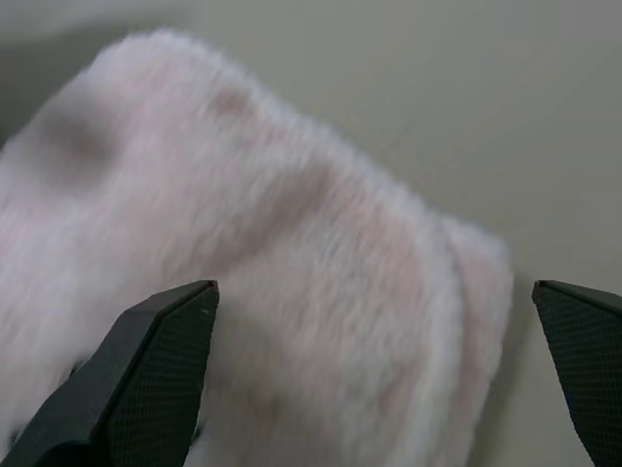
Prompt: In this picture, how far from the camera is point 198,344 in cm?
Response: 9.1

Prompt: How far away from the viewer does point 567,322 sit in cm?
Response: 8.8

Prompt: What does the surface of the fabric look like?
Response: It looks soft and fuzzy, with a fluffy pile.

Prompt: If you measured from the camera, would point 354,354 or point 597,459 be closer?
Response: point 597,459

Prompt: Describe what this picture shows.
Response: A fluffy pale pink and white cloth lies on a plain greyish surface, with two dark ridged gripper fingers reaching in from the bottom left and the right edge.

Prompt: The towel at 250,318 or point 139,128: which one is nearer the camera?
Response: towel at 250,318

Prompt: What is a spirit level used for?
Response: It is used to check whether a surface is perfectly horizontal or vertical.

